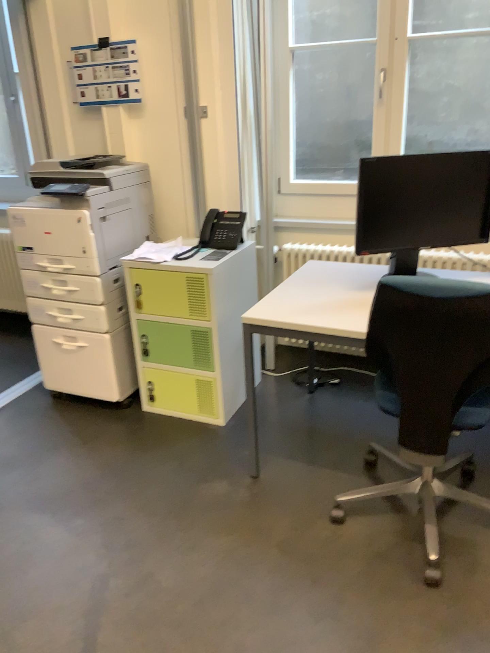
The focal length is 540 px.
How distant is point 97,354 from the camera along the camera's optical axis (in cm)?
275

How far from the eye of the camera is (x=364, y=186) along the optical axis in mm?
2041

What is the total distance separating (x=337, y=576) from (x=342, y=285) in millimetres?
1094

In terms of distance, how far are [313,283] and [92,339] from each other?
1164 millimetres

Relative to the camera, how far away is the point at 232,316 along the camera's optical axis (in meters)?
2.67

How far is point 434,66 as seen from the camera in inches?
170

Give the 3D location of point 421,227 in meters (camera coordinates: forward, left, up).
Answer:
(2.13, -0.69, 0.36)

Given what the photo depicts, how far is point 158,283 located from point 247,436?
2.74 ft

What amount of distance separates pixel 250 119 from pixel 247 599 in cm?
232

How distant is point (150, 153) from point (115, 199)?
0.47 meters

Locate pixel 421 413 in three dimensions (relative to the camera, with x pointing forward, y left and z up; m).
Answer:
(1.72, -0.56, -0.30)

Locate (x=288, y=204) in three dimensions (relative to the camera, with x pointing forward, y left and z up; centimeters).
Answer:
(324, -27, 69)

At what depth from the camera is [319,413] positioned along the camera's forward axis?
2.72 metres

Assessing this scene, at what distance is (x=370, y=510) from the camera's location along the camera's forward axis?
205 centimetres

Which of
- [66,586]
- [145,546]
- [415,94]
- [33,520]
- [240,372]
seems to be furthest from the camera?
[415,94]

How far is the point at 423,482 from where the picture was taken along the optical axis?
1916mm

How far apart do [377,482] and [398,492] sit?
164 millimetres

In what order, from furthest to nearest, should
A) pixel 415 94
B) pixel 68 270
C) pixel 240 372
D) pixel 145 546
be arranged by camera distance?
pixel 415 94, pixel 240 372, pixel 68 270, pixel 145 546

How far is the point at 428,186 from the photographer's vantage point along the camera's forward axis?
2064mm

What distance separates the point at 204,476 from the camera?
2303 millimetres

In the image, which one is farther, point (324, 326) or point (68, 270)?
point (68, 270)

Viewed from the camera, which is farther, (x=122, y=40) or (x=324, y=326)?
(x=122, y=40)
